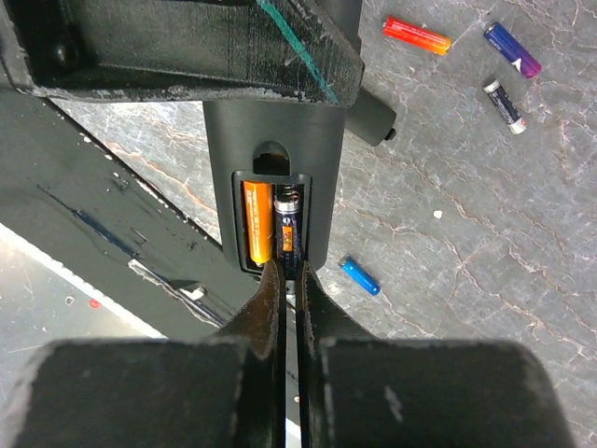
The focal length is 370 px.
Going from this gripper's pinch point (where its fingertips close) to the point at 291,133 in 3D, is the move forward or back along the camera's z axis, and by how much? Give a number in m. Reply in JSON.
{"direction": "back", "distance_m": 0.037}

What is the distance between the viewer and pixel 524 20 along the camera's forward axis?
0.226m

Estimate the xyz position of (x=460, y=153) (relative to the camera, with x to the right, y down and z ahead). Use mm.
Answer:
(120, -52, 267)

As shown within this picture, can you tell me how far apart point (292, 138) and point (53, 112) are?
0.763 ft

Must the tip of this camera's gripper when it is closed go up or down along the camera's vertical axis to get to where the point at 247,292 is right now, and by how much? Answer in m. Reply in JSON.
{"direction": "down", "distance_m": 0.043}

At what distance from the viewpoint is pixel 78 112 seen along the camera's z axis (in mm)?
260

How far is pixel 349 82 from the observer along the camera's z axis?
3.76 inches

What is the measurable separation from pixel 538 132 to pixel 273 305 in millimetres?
255

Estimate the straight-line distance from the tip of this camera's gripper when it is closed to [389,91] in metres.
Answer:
0.161

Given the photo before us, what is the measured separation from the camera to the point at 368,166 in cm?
27.3

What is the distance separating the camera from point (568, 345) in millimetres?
351

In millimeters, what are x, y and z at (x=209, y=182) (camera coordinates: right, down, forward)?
(-68, -33, 282)

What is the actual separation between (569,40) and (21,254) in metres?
0.446

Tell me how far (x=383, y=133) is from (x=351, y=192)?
5.4 cm

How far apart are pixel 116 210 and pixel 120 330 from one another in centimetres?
13.2

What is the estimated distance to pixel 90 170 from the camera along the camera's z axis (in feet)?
0.913

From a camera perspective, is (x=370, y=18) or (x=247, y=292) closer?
(x=370, y=18)

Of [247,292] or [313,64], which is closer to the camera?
[313,64]

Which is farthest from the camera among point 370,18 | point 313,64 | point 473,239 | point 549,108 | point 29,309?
point 29,309

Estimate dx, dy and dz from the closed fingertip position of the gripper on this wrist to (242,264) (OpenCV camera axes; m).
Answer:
(-0.021, -0.001, 0.004)

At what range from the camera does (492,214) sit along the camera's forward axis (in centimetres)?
28.8

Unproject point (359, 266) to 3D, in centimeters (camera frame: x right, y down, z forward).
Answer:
(5.4, 3.6, 31.4)

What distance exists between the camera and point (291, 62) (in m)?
0.092

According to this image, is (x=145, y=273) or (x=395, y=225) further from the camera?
(x=145, y=273)

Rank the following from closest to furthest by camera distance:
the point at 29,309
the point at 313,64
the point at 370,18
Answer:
1. the point at 313,64
2. the point at 370,18
3. the point at 29,309

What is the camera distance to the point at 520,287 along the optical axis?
321 mm

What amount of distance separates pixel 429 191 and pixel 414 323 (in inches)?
5.27
